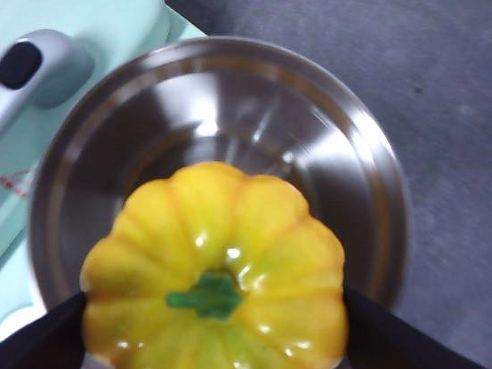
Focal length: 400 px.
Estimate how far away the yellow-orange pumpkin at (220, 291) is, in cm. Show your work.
Physical size ≈ 6.7 cm
Edge pixels: (88, 297), (341, 287)
Size in the image = √((341 − 88)² + (297 − 287)²) = 253 px
Distance = focal length × physical size / size in the image = 400 × 6.7 / 253 = 10.6 cm
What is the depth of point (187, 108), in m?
0.189
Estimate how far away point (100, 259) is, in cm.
10.7
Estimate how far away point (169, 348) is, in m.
0.095
